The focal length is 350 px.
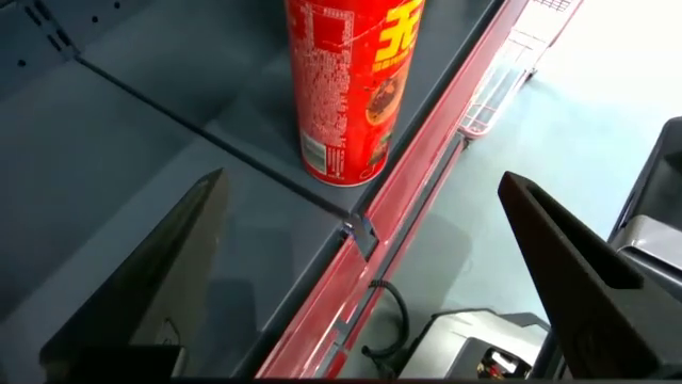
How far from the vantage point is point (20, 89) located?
291 millimetres

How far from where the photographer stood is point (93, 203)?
0.808 ft

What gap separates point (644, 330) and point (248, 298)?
0.194 meters

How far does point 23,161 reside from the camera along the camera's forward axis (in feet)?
0.853

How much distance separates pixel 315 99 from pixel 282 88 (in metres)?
0.123

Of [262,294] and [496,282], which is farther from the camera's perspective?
[496,282]

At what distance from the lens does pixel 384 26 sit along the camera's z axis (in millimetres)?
148

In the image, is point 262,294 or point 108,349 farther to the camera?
point 262,294

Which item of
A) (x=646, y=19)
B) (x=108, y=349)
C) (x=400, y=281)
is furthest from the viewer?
(x=646, y=19)

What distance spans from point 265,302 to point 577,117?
1.779m

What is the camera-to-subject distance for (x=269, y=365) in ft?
0.670

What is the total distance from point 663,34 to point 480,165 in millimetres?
1382

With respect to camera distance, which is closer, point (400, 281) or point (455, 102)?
point (455, 102)

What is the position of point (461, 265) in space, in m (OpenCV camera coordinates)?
(0.428, 0.233, 1.217)

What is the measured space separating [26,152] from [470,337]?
95.0 centimetres

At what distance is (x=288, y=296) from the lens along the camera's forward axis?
0.220 m

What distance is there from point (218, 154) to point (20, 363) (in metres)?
0.170

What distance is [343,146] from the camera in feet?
0.718

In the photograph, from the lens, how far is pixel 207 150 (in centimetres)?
26.9

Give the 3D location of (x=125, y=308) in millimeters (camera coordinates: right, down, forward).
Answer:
(-45, 23, 73)

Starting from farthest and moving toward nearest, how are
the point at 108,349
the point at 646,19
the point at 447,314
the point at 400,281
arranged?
the point at 646,19, the point at 400,281, the point at 447,314, the point at 108,349

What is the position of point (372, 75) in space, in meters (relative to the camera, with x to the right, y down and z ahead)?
(0.016, -0.060, 0.170)

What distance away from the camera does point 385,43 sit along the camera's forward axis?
156 millimetres
